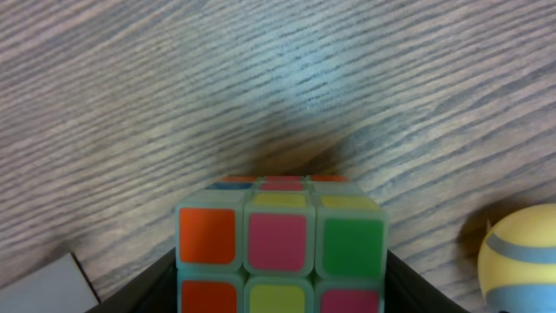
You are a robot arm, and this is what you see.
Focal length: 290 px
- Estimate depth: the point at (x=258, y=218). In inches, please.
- Approximately 2.9 inches.
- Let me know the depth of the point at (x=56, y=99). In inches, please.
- It's 5.6 inches away.
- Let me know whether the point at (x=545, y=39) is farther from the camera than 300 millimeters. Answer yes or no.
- No.
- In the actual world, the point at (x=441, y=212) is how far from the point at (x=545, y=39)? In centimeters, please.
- Best guess: 8.9 centimeters.
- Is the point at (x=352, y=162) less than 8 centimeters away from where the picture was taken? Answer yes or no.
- No.
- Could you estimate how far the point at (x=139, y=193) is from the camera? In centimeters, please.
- Estimated at 14.3 centimeters.
